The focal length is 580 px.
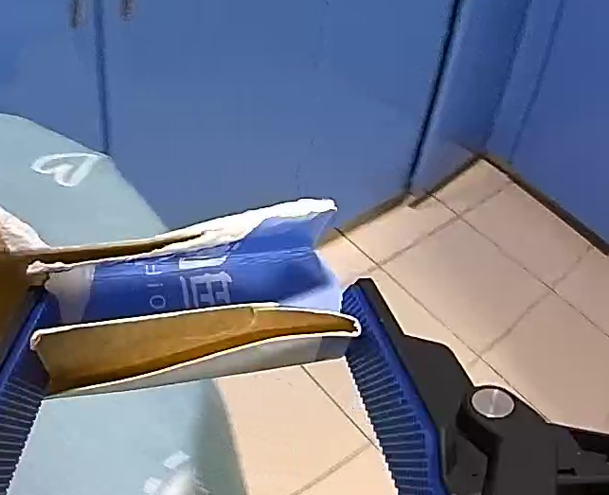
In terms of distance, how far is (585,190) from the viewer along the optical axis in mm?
1351

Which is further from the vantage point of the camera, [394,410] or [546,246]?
[546,246]

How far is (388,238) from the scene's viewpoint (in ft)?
4.277

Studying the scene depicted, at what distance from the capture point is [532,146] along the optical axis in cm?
143.2

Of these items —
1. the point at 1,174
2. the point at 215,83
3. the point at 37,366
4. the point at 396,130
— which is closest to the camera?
the point at 37,366

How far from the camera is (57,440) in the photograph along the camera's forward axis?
254 mm

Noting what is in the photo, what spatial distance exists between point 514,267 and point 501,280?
65 millimetres

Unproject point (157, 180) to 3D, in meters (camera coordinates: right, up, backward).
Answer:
(-0.209, 0.094, -0.809)

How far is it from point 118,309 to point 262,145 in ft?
2.707

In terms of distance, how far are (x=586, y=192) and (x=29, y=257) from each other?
57.86 inches

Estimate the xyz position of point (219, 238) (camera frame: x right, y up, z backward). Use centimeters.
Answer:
(-1.7, 0.2, -11.7)

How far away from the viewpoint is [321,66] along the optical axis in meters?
0.892

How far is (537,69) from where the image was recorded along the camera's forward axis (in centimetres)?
132.1

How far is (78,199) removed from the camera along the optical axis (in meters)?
0.385

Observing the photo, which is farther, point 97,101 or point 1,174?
point 97,101

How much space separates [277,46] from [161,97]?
193 mm

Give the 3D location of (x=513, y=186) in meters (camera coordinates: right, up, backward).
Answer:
(0.574, 0.144, -1.515)

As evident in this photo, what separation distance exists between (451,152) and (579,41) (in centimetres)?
41.9

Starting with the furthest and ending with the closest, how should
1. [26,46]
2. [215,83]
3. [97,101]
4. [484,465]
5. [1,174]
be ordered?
[215,83] → [97,101] → [26,46] → [1,174] → [484,465]

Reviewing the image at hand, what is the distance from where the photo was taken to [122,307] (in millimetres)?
108

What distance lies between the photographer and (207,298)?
11.2 cm

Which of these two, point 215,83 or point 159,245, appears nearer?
point 159,245

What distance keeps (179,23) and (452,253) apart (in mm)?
853
